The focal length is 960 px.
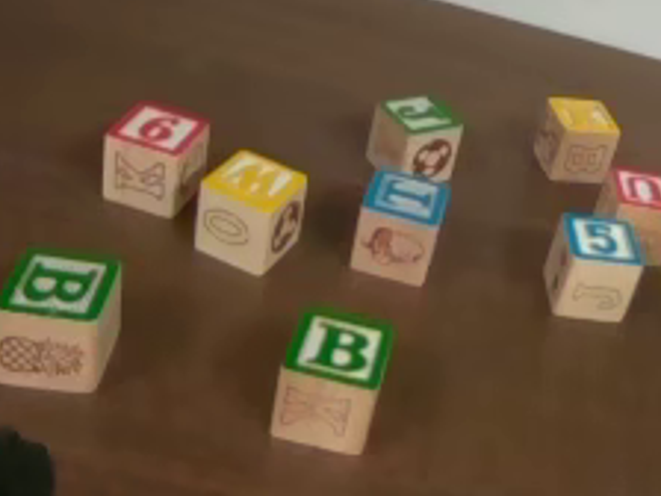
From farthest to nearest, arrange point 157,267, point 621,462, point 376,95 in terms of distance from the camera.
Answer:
point 376,95
point 157,267
point 621,462

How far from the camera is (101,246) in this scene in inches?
15.02

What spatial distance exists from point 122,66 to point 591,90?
25.7 cm

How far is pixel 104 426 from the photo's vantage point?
31.7 cm

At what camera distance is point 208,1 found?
0.56 m

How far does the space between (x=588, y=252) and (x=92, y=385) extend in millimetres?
181

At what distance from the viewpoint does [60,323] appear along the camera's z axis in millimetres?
308

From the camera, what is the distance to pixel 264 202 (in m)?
0.36

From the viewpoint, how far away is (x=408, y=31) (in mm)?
569

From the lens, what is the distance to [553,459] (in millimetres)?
324

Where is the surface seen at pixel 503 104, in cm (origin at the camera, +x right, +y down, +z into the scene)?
(9.4, -7.8, 51.4)

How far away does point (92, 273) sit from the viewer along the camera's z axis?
0.32m

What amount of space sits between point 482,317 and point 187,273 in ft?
0.37

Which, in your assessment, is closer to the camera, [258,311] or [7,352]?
[7,352]

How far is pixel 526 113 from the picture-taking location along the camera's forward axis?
0.51 metres

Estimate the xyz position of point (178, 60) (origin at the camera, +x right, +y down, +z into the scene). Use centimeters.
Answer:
(-7.4, -9.5, 49.9)

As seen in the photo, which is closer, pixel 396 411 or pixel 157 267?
pixel 396 411

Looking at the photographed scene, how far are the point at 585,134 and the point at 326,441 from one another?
21.0cm

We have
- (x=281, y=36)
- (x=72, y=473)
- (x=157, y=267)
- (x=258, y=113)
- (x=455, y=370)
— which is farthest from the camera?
(x=281, y=36)

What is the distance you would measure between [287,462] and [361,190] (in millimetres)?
152

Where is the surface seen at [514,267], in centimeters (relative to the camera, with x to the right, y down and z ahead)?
(7.8, 0.8, 40.4)

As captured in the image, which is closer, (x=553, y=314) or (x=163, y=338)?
(x=163, y=338)

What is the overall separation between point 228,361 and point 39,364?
0.192 ft
